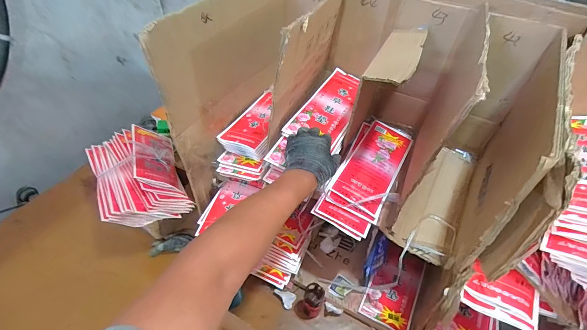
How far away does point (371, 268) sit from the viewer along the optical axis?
743 millimetres

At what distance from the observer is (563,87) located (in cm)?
40.9

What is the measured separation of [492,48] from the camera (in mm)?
641

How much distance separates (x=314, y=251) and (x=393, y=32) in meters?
0.597

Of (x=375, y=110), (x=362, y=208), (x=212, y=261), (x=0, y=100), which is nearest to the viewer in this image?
(x=212, y=261)

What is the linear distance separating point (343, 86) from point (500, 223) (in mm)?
519

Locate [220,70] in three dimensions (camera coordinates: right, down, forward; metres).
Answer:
(-0.167, -0.216, 0.680)

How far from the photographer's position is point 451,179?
79.2 cm

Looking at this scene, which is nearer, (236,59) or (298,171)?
(298,171)

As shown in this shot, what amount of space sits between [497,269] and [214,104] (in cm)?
62.8

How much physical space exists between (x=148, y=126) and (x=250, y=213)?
915mm

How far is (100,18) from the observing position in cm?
119.0

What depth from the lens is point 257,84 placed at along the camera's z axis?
0.828 m

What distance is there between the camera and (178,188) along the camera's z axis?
2.577 ft

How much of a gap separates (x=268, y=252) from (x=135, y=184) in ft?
1.221

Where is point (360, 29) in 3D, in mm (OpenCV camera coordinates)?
(165, -335, 735)

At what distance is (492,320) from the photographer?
2.249 feet

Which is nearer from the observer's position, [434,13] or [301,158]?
[301,158]

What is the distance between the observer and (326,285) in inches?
30.86

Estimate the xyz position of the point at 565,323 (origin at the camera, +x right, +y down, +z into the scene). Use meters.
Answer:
(0.479, 0.280, 0.524)

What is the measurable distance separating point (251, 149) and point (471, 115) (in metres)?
0.565

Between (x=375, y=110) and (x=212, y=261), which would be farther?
(x=375, y=110)

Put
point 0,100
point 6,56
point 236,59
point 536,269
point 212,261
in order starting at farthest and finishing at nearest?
point 0,100
point 6,56
point 236,59
point 536,269
point 212,261
